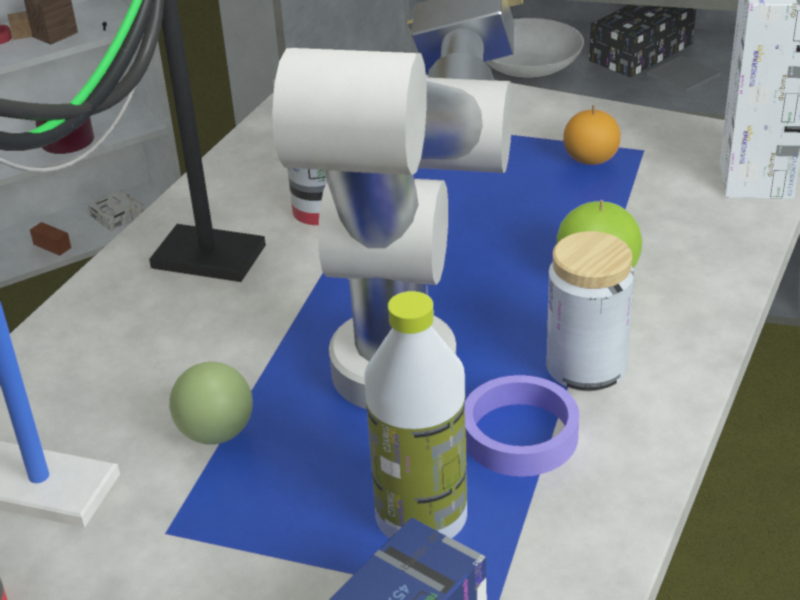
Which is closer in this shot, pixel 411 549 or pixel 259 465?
pixel 411 549

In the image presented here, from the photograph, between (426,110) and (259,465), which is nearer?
(426,110)

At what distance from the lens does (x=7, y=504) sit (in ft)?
3.336

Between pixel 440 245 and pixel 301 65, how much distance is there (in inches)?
9.03

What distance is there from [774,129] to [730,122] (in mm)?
48

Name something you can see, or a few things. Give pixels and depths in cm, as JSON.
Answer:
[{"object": "ball", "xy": [210, 403], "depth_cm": 103.1}]

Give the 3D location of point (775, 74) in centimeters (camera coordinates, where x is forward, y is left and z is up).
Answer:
(124.3, -35.4, 21.2)

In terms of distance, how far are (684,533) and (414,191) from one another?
1226mm

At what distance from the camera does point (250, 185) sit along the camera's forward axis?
1.390 metres

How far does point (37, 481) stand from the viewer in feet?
3.363

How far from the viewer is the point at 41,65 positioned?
2649 millimetres

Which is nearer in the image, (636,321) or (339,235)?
(339,235)

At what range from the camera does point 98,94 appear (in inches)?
40.44

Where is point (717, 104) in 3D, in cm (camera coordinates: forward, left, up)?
(224.3, -54.0, 33.2)

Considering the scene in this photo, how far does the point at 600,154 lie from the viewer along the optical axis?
4.467 feet

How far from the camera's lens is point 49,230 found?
2707 millimetres

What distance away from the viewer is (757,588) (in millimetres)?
1949

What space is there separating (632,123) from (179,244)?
522 mm
